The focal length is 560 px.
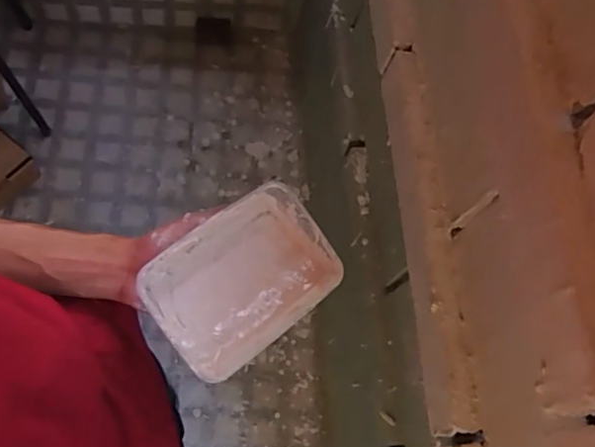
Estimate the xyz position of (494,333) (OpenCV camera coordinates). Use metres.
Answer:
(0.255, 0.145, 0.720)

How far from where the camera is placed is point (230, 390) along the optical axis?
149.7cm

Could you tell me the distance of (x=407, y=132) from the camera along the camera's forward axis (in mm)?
915

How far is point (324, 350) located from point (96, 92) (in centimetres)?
102.7

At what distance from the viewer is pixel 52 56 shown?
5.606 ft

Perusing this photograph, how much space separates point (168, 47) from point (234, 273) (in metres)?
1.49

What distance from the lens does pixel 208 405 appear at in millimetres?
1441

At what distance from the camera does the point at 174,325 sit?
474mm

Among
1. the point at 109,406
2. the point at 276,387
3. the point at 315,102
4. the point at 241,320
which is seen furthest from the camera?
the point at 315,102

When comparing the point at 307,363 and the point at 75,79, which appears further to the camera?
the point at 75,79

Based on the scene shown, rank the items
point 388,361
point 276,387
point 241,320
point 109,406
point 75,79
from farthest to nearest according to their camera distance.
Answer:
point 75,79
point 276,387
point 388,361
point 241,320
point 109,406

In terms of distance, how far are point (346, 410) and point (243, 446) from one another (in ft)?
0.96

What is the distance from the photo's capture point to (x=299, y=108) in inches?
74.51

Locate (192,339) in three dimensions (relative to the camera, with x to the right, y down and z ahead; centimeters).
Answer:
(-9.2, 10.2, 47.5)

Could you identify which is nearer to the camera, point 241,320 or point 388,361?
point 241,320

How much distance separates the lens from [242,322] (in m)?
0.49

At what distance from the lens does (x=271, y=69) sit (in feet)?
6.23

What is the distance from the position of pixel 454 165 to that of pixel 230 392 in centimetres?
95.3

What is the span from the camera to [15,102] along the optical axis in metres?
1.61

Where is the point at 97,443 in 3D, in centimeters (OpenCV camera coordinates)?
(-15.2, 16.7, 40.1)

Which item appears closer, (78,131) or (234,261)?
(234,261)

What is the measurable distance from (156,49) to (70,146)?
0.44 m

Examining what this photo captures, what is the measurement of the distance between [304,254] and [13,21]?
1560 mm
